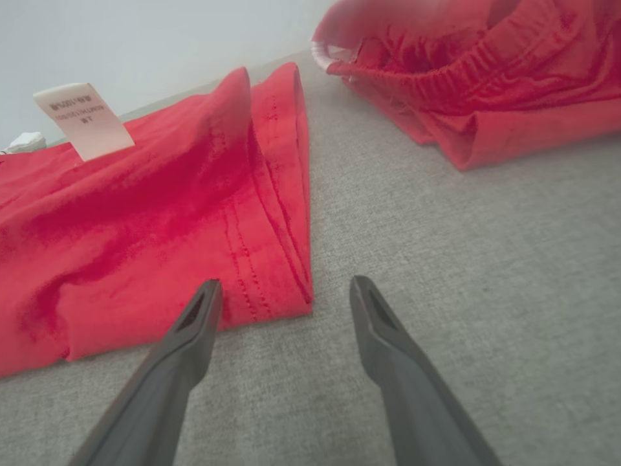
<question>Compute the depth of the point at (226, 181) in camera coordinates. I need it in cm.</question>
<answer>14.1 cm</answer>
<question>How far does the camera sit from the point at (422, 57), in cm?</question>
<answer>15.9 cm</answer>
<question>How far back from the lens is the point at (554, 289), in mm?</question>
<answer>105 mm</answer>
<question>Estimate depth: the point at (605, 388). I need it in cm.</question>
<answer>8.5 cm</answer>
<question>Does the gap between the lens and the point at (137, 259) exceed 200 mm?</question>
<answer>no</answer>
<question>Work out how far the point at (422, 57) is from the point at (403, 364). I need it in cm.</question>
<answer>14.4 cm</answer>
